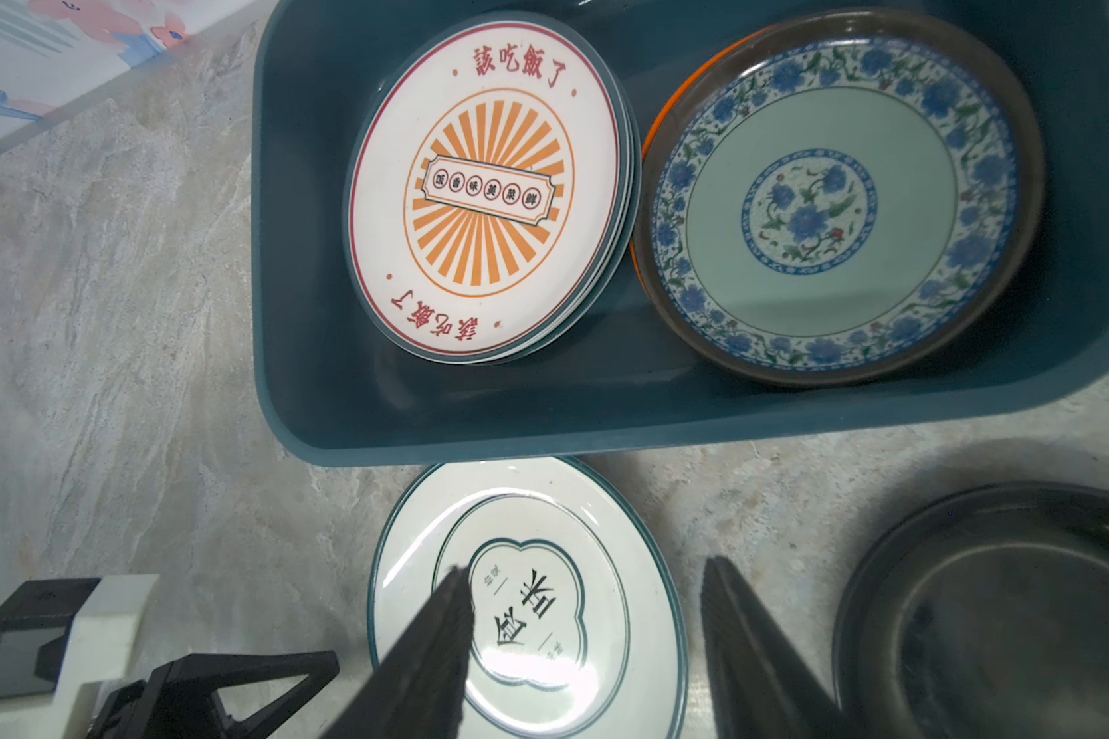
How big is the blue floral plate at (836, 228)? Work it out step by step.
Physical span ≈ 15.0 cm
Opposite edges: (733, 51), (943, 342)
Span in pixels = sqrt((943 - 733)^2 + (342 - 51)^2) = 359 px
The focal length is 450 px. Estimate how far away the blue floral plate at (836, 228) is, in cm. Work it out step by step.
Distance from the camera = focal length * physical span / span in pixels = 450 * 15.0 / 359 = 18.8 cm
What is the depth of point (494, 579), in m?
0.257
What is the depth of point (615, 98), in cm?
21.6
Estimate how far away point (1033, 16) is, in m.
0.154
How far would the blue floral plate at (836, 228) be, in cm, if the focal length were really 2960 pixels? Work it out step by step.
Distance from the camera = focal length * physical span / span in pixels = 2960 * 15.0 / 359 = 123.7 cm
